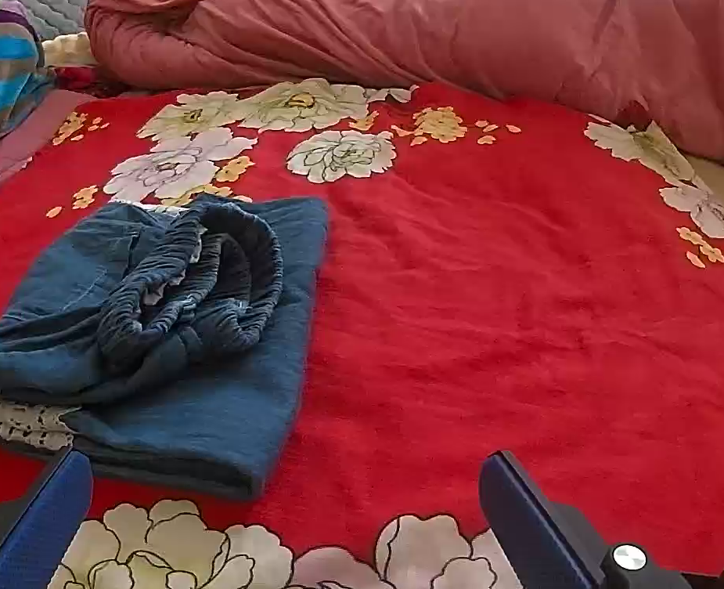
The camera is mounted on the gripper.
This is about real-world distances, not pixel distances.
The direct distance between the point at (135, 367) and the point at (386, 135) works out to 358mm.
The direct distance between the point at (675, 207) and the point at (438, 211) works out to 217mm.
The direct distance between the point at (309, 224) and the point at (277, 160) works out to 153mm.
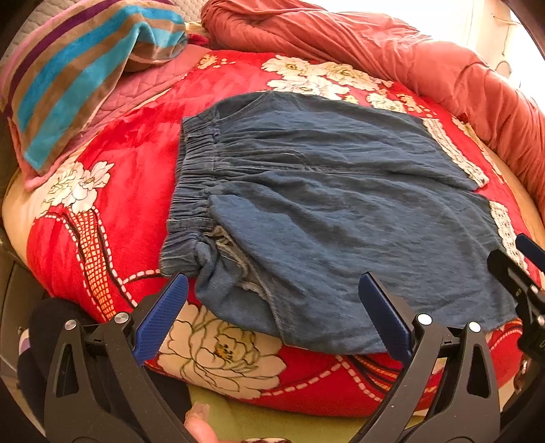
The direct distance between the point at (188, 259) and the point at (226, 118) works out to 194mm.
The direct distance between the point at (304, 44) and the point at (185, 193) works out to 621mm.
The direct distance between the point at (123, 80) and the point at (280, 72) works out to 380mm.
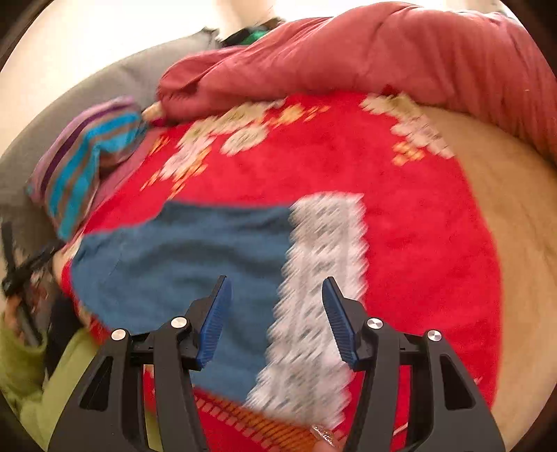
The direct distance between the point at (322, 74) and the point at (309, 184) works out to 363mm.
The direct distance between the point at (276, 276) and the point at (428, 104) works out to 509mm.
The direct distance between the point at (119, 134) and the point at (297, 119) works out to 689mm.
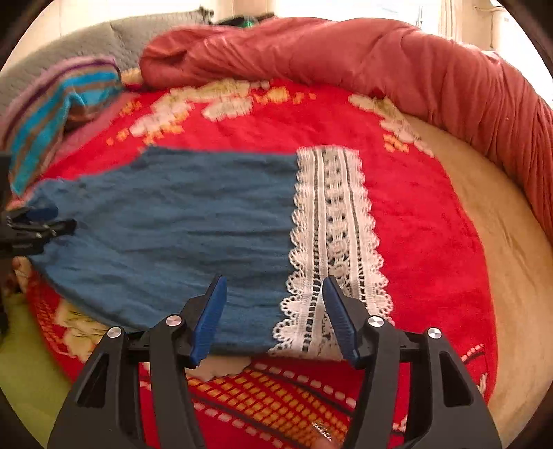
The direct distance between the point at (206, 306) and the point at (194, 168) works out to 190mm.
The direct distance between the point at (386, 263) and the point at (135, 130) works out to 535mm.
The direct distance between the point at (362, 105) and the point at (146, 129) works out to 472mm.
